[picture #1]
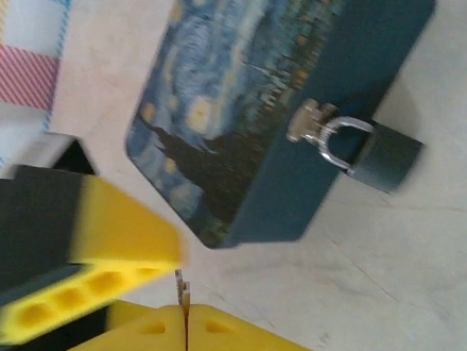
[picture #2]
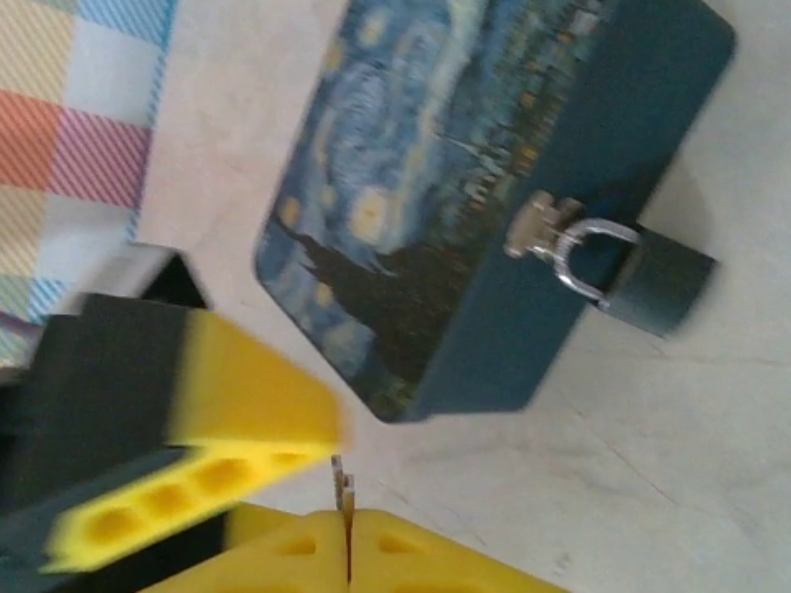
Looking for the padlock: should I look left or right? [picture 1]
right
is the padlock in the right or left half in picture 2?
right
